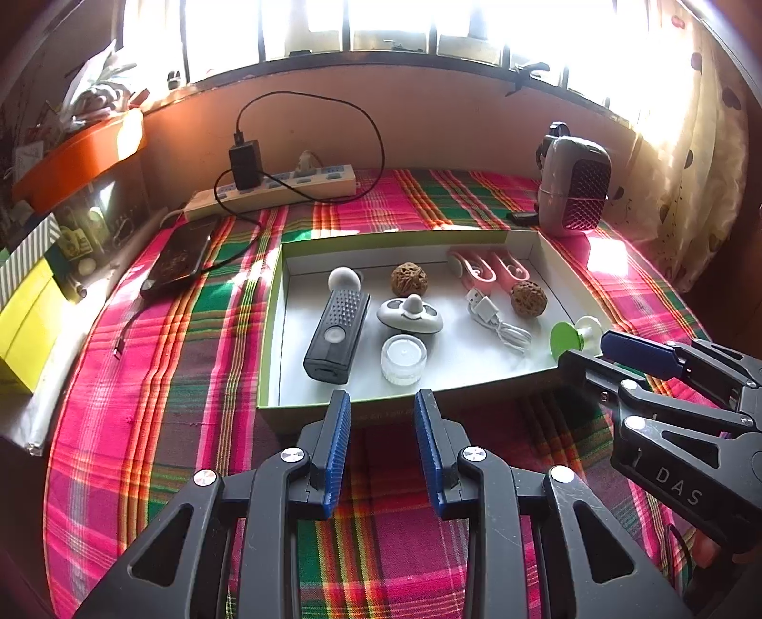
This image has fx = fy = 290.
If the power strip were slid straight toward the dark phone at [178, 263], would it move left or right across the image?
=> Left.
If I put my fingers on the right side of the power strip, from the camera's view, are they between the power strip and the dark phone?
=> No.
